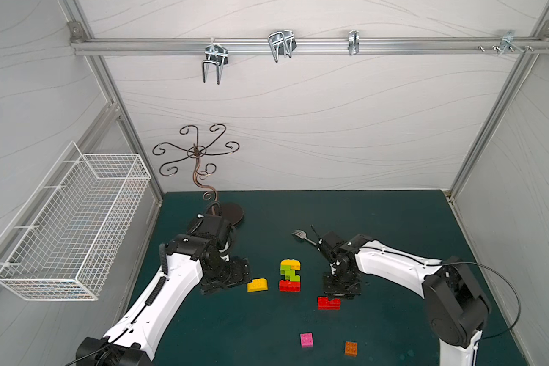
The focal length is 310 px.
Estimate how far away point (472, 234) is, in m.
1.172
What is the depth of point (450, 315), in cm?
50.2
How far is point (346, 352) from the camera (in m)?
0.837
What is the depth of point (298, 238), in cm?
110.1
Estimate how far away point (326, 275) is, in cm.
85.4
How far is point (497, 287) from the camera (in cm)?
103.5
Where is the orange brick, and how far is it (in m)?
(351, 347), 0.841 m
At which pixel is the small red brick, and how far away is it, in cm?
(286, 286), 95.9 cm
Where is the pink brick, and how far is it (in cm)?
(307, 339), 85.7 cm
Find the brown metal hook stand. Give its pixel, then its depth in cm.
(233, 214), 114.1 cm
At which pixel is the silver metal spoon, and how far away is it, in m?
(301, 234), 1.102 m
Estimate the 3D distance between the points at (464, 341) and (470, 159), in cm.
82.4
